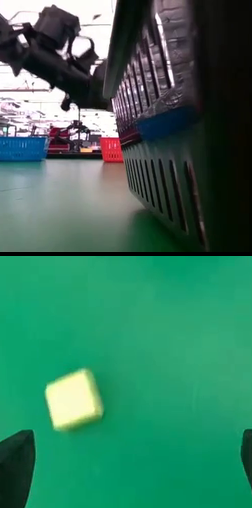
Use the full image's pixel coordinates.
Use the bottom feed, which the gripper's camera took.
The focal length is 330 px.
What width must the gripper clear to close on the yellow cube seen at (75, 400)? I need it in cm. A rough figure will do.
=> 4 centimeters
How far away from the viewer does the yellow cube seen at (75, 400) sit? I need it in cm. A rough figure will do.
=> 21 centimeters
